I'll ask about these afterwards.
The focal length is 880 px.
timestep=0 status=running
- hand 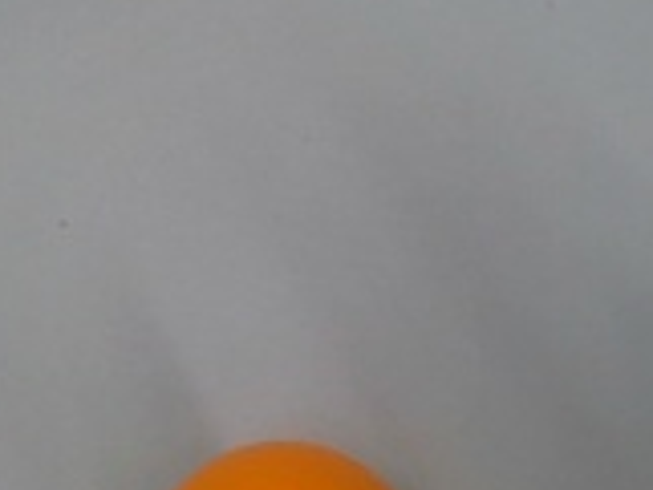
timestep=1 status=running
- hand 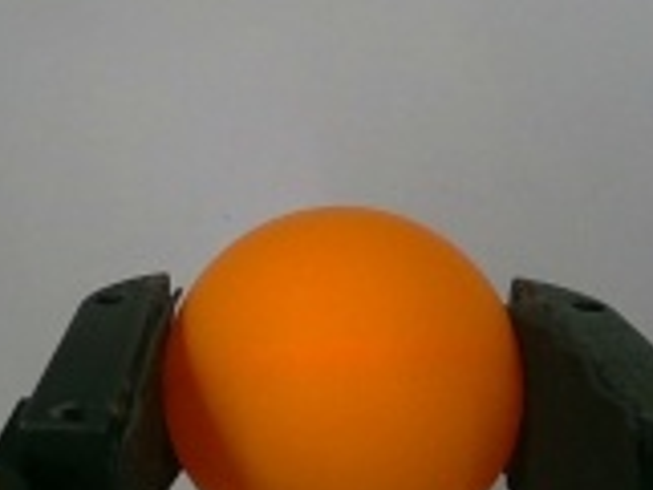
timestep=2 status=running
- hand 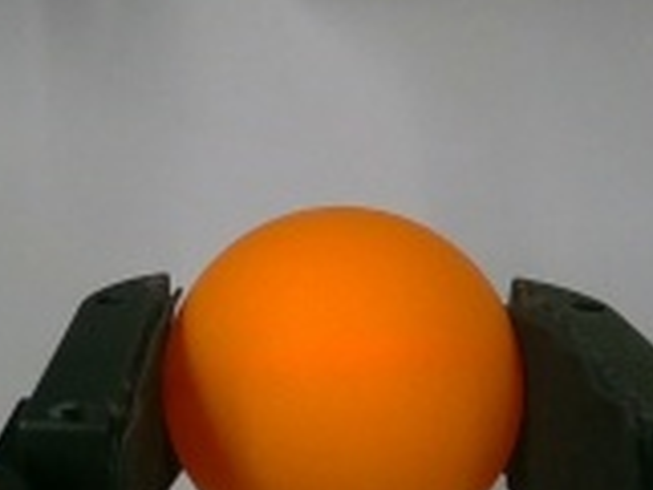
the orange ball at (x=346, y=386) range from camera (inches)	3
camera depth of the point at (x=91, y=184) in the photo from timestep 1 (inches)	9
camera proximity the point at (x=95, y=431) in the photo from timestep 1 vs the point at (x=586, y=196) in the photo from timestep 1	point at (x=95, y=431) in the photo from timestep 1
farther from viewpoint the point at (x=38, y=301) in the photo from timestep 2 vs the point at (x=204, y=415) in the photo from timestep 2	point at (x=38, y=301) in the photo from timestep 2
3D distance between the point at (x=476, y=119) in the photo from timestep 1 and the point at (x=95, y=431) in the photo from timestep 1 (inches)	7
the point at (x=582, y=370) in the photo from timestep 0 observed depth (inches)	6
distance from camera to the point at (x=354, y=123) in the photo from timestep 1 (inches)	9
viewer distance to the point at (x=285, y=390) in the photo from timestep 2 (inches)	3
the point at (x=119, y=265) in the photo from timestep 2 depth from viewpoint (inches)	11
